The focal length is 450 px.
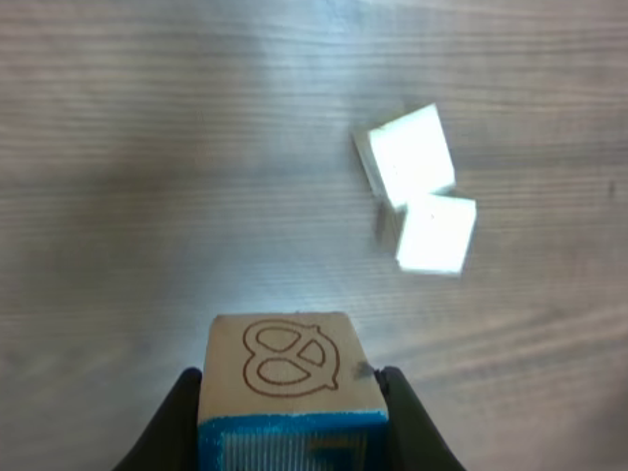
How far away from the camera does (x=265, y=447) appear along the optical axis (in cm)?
7.6

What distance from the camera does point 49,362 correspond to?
0.215 m

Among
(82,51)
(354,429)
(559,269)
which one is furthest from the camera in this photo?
(559,269)

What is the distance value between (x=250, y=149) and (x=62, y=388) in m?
0.158

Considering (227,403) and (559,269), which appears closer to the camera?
(227,403)

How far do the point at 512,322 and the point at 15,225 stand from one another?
10.08 inches

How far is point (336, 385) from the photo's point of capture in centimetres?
8.3

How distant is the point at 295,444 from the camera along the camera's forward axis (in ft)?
0.253

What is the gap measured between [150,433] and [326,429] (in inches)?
1.16

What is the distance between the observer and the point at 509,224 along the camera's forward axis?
0.230 meters

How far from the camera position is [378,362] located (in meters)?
0.245

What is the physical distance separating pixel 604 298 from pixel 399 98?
16.4 cm

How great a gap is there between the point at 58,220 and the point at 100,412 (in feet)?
0.354

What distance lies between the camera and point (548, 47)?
20.5 centimetres

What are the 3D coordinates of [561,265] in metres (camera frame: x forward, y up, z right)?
(0.243, -0.016, 0.130)

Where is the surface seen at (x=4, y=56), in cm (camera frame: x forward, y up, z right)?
(17.0, 7.2, -12.5)

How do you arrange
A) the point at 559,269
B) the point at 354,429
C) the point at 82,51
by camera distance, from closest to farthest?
the point at 354,429 < the point at 82,51 < the point at 559,269

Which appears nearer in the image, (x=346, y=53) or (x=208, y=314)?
(x=346, y=53)

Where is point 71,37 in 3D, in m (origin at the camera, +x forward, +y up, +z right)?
(0.171, 0.080, -0.098)

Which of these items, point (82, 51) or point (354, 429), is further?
point (82, 51)

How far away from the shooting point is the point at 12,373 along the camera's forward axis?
213 millimetres

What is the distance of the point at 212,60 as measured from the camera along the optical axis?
183mm

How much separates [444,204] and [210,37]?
4.68 inches
